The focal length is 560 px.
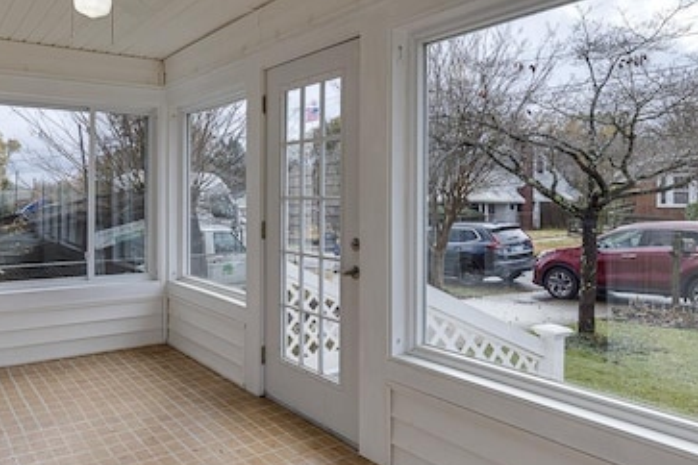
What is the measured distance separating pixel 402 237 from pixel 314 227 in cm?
71

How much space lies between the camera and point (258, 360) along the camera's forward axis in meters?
3.70

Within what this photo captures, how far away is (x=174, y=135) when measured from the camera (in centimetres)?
464

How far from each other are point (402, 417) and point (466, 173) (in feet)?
3.87

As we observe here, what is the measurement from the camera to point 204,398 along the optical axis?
3.60m

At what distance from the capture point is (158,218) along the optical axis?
15.5 ft

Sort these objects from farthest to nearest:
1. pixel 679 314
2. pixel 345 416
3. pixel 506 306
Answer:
pixel 345 416
pixel 506 306
pixel 679 314

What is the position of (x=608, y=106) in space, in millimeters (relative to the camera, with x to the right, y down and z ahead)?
(910, -457, 2175)

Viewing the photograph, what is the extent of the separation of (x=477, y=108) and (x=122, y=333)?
349 centimetres

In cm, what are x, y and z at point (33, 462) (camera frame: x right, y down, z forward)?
(-160, 117, 261)

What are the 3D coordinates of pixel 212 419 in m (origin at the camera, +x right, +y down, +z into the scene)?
(-0.84, 1.13, 3.28)

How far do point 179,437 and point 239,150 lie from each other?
2012 millimetres

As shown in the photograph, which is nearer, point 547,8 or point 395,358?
point 547,8

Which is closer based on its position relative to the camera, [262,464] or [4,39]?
[262,464]

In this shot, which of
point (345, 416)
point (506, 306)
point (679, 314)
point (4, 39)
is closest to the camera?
point (679, 314)

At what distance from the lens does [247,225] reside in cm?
380

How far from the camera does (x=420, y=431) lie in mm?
2655

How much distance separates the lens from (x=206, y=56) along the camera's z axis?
13.4 ft

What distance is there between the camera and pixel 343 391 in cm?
312

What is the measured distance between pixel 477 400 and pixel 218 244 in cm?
255

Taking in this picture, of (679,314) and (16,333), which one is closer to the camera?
(679,314)

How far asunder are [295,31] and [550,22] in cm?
149

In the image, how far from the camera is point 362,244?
291cm
